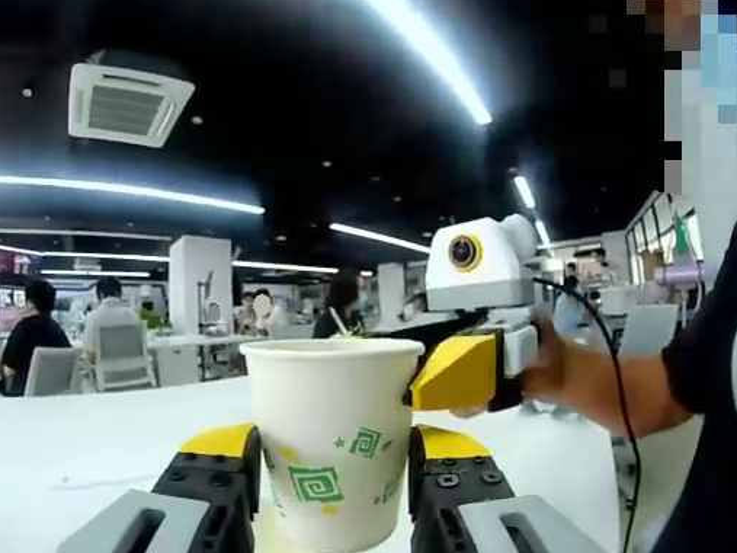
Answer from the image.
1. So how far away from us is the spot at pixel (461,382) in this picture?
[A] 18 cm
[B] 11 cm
B
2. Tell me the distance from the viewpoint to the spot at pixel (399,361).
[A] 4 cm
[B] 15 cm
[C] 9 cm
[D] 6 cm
C
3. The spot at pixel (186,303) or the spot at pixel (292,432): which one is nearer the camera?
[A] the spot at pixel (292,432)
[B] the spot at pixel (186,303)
A
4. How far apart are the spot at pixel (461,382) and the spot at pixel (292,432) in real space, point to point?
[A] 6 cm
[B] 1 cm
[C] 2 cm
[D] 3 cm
A
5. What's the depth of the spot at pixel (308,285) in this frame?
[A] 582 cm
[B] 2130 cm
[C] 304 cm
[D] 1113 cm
A
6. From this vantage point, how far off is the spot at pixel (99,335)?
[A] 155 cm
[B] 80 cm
A
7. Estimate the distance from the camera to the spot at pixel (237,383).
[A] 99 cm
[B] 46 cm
A
